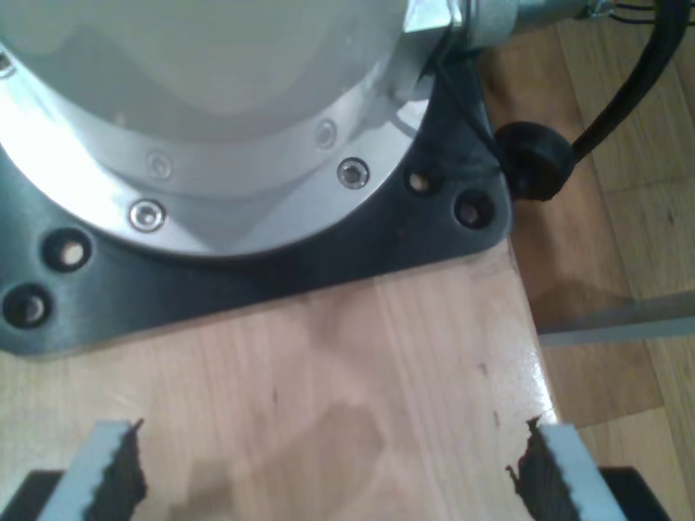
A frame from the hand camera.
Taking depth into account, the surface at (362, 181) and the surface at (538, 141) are 55 millimetres apart.
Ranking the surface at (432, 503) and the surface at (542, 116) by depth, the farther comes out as the surface at (542, 116).
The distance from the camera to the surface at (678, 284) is 1050 millimetres.
